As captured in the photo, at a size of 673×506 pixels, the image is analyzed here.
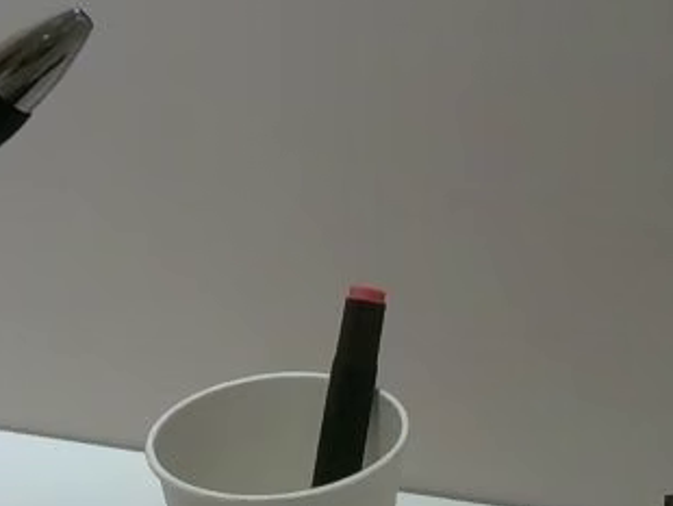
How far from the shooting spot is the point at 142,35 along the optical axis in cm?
41.9

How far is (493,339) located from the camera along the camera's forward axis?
0.402 m

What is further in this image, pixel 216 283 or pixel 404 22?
pixel 216 283

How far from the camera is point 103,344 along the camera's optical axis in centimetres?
49.3

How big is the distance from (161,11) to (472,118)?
6.01 inches

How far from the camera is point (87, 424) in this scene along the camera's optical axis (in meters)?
0.516

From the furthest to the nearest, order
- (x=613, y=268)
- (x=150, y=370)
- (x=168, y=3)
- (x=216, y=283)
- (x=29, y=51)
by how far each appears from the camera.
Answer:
(x=150, y=370) → (x=216, y=283) → (x=168, y=3) → (x=613, y=268) → (x=29, y=51)

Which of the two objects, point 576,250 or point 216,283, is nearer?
point 576,250

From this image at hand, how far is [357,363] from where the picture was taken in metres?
0.309

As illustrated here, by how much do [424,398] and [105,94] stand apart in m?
0.216

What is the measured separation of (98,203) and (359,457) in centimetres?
22.4

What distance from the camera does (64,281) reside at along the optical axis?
0.488m

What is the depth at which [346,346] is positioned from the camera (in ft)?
1.022

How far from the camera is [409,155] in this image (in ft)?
1.270

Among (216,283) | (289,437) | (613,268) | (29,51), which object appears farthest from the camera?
(216,283)

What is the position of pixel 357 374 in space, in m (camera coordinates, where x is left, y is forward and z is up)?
(-0.008, 0.308, -0.044)

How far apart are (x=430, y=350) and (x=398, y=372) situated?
2.3 centimetres

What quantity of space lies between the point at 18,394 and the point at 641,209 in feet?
1.222

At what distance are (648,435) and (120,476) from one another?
0.280m

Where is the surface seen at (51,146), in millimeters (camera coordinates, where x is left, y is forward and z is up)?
(142, 460, 53)

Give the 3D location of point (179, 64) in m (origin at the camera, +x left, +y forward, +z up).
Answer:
(0.072, 0.417, 0.088)

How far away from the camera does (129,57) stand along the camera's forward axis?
1.395 ft

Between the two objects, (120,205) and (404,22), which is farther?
(120,205)
